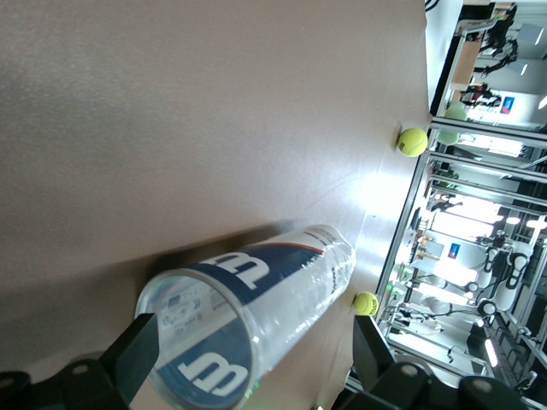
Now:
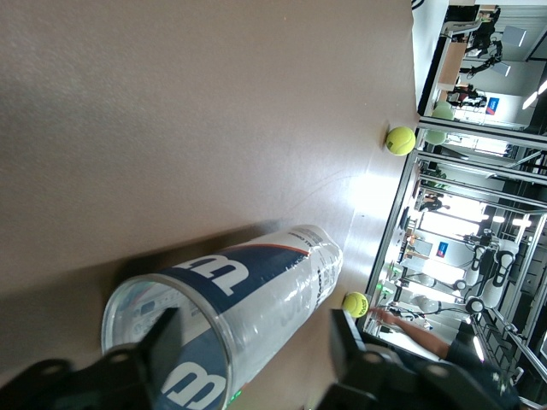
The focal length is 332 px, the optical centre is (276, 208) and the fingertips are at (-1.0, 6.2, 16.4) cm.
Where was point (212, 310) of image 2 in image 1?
[238, 302]
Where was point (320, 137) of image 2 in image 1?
[334, 140]
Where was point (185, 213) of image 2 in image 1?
[209, 213]
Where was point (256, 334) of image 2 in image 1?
[277, 326]
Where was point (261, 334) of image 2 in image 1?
[281, 326]
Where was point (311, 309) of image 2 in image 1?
[326, 305]
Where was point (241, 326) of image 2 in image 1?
[264, 318]
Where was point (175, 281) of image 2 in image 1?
[204, 275]
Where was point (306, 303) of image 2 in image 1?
[321, 299]
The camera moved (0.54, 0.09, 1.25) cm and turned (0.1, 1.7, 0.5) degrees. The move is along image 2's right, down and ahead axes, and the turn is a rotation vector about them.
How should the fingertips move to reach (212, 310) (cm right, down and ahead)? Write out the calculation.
Match in image 1: (238, 302)
Lens distortion: small
With the camera's turn undone = (238, 302) rotated by (-0.1, -1.7, -0.5) degrees = (229, 303)
Parallax in x = 229 - 212 = 17 px
Pixels from centre = 229 - 276 = -47 px
Depth = (focal length * move right - pixels from centre * move ahead) / parallax = (332 * 0.54 - (-47) * 1.25) / 17 = (179.28 - (-58.75)) / 17 = 238.03 / 17 = 14.0 cm
Right of the camera = (x - centre x) * depth / focal length = (212 - 276) * 14.0 / 332 = -2.7 cm
Down from the camera = (y - centre y) * depth / focal length = (310 - 208) * 14.0 / 332 = 4.3 cm
From the fingertips = (right, down, depth) - fingertips = (-2.7, 4.3, 14.0) - (-1.0, 6.2, 16.4) = (-1.7, -1.9, -2.4) cm
Between the fingers? no
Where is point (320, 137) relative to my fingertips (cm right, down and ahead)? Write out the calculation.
Match in image 1: (334, 140)
Lens distortion: small
With the camera's turn undone = (334, 140) rotated by (-0.1, -1.7, -0.5) degrees = (323, 140)
Parallax in x = 323 - 320 = 3 px, too small to triangulate
Estimated depth: about 38.2 cm
Right of the camera = (x - centre x) * depth / focal length = (320 - 276) * 38.2 / 332 = 5.1 cm
Down from the camera = (y - centre y) * depth / focal length = (137 - 208) * 38.2 / 332 = -8.2 cm
From the fingertips = (right, down, depth) - fingertips = (5.1, -8.2, 38.2) - (-1.0, 6.2, 16.4) = (6.1, -14.4, 21.8) cm
Between the fingers? no
